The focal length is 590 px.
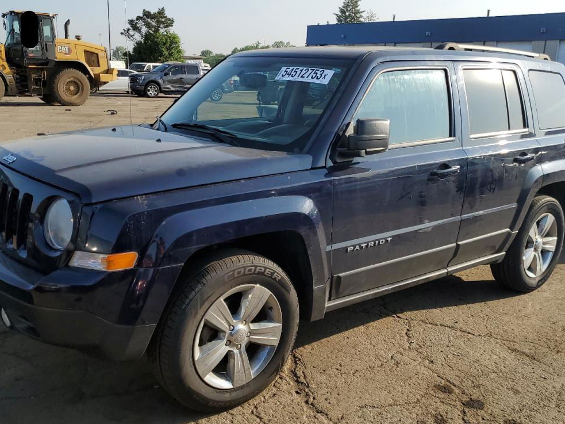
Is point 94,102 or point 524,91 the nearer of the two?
point 524,91

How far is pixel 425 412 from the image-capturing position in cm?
326

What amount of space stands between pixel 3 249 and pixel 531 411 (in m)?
3.00

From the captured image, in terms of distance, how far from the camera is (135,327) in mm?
2726

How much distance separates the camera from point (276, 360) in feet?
10.7

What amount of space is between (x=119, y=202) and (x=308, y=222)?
1.03 m

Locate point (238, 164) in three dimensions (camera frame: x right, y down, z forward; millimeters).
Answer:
(-227, -245, 3084)

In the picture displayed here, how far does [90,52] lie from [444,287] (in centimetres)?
2016

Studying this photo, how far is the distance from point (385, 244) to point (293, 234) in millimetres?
741

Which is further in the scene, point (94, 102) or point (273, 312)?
point (94, 102)

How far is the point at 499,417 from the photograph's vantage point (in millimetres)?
3249

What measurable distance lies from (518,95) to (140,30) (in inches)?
2184

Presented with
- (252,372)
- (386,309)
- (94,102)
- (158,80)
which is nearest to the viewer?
(252,372)

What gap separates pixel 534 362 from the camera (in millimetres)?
3904

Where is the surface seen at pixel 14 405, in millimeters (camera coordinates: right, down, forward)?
(-1423, 1027, 3124)

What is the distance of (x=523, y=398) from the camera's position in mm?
3450

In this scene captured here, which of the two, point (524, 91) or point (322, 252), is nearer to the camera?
point (322, 252)

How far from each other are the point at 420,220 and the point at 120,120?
43.9 feet

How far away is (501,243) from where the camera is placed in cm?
461

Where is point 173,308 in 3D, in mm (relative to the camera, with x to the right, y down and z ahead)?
(-520, 460, 2832)

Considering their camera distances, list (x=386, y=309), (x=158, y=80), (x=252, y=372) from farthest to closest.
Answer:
(x=158, y=80) → (x=386, y=309) → (x=252, y=372)

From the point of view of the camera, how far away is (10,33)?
20605 millimetres

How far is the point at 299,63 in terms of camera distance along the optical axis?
390 centimetres
